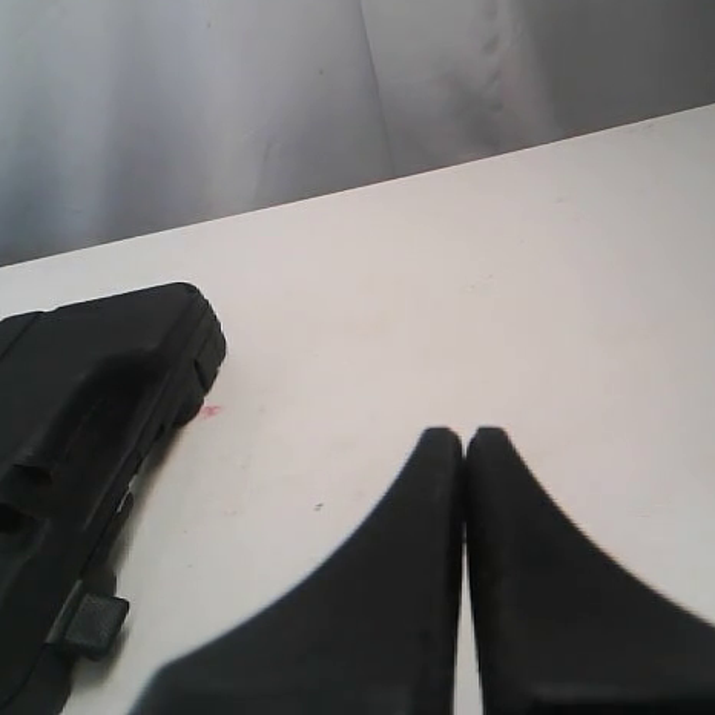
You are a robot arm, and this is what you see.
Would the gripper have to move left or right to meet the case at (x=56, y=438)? left
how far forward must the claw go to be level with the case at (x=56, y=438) approximately 25.4 centimeters
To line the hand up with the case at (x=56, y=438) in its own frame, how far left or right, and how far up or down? 20.6 centimeters to the left and 12.7 centimeters down
